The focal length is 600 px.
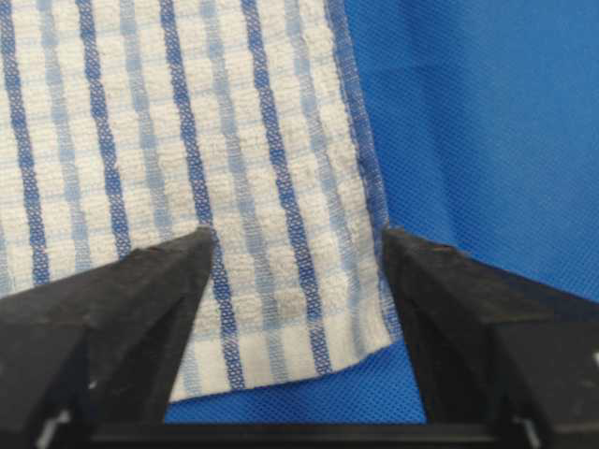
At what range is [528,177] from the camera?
181 mm

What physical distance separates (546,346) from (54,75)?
0.16m

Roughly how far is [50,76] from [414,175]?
0.12m

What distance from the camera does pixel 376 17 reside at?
186mm

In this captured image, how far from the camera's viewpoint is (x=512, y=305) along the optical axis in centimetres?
10.0

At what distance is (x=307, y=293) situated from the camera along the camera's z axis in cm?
18.1

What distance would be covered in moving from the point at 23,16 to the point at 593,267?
0.19 metres

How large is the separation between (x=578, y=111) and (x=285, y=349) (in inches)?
4.53

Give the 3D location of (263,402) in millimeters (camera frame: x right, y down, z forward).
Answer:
(-8, 55, 179)

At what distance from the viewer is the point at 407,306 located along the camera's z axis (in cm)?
14.3

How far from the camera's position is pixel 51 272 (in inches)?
7.14

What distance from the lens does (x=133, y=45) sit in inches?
7.38

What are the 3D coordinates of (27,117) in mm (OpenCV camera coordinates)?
(-82, -32, 186)

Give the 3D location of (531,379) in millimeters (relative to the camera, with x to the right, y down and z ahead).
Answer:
(36, 23, 87)

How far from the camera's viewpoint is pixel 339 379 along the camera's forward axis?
179 mm

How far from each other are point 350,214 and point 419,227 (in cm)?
2.1

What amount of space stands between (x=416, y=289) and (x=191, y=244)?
55 millimetres

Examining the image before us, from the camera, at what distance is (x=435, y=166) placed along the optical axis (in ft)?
0.60
